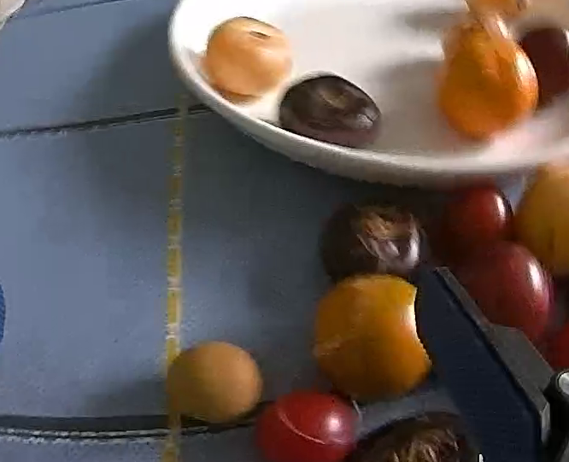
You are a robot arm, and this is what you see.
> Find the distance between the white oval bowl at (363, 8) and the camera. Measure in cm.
32.5 centimeters
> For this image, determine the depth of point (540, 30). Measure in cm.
22.5 centimeters
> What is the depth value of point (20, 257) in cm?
20.8 centimeters
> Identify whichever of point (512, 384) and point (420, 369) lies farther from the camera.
point (420, 369)
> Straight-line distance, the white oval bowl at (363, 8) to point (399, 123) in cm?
12.4 centimeters
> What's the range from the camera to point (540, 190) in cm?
18.2 centimeters
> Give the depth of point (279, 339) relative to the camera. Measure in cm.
18.4 centimeters
